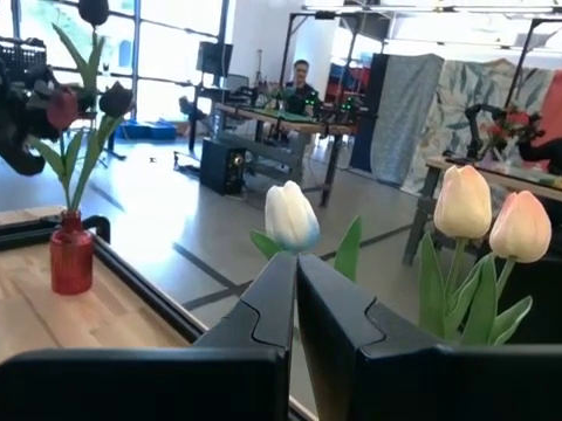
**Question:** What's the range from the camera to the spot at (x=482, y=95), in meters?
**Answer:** 4.522 meters

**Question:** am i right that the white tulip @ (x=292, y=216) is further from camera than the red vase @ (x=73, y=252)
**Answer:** No

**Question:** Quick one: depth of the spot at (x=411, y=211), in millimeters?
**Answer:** 4239 millimeters

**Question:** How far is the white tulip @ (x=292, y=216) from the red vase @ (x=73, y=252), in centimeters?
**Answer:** 45.8 centimeters

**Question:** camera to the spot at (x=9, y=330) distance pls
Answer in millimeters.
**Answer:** 477 millimeters

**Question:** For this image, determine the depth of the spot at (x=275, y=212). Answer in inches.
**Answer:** 9.0 inches

